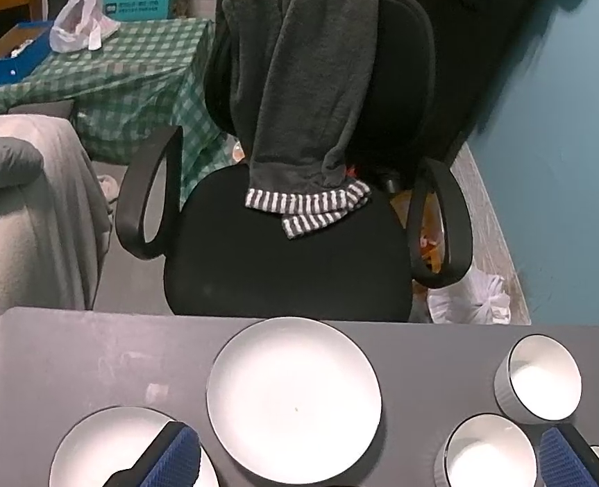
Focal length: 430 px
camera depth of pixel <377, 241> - 849 mm.
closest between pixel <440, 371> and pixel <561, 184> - Pixel <440, 371>.
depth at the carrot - Can't see any carrot.
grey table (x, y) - <105, 363>
